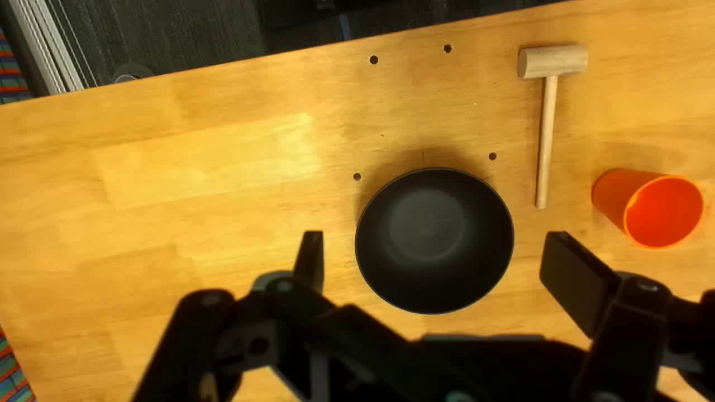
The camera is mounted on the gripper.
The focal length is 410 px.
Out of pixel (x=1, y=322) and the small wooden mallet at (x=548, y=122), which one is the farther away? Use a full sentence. Of pixel (x=1, y=322) and the small wooden mallet at (x=548, y=122), the more distant from the viewpoint is pixel (x=1, y=322).
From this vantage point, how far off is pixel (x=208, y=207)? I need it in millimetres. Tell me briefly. Looking through the camera, pixel (x=208, y=207) is about 514 mm away.
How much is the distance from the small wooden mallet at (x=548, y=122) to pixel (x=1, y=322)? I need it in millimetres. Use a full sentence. Between the small wooden mallet at (x=548, y=122) and pixel (x=1, y=322), the distance is 766 mm.
